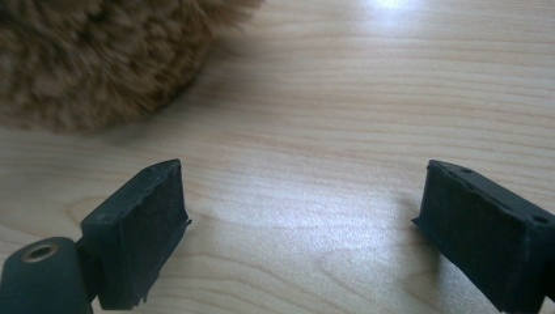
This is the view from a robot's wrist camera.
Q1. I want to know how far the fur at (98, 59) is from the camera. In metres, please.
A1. About 0.099 metres.

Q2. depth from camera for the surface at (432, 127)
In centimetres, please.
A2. About 11.7 centimetres.

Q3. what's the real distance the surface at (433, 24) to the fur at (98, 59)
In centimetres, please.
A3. About 15.9 centimetres.

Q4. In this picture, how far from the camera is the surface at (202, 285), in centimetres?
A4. About 9.2 centimetres.

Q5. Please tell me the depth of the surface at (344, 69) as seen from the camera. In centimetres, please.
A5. About 13.8 centimetres.

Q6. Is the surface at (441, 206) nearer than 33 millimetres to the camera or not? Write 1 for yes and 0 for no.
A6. 0

